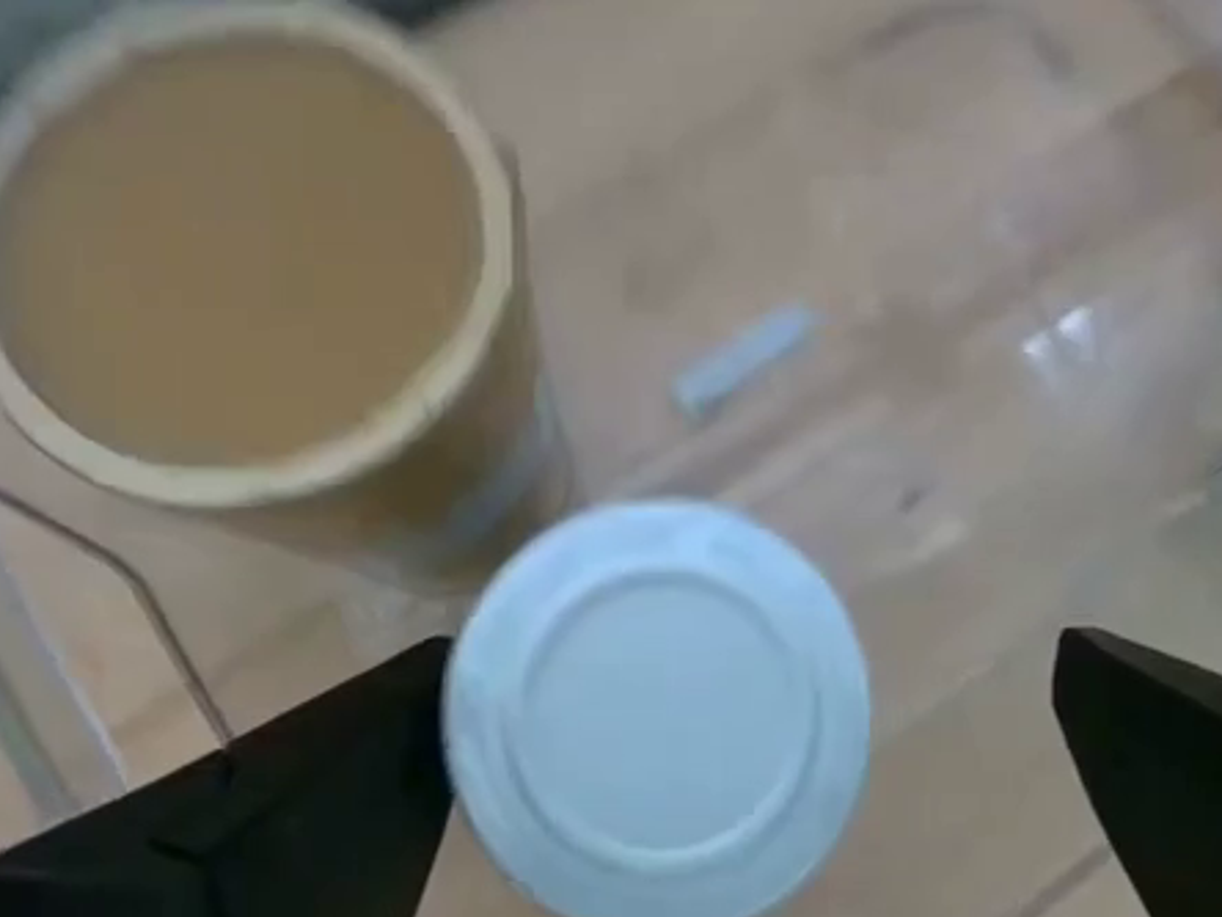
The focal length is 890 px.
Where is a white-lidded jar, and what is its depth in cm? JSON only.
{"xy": [653, 709], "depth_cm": 7.9}
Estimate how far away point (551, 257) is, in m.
0.208
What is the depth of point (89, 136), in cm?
8.6
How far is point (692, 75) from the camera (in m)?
0.220
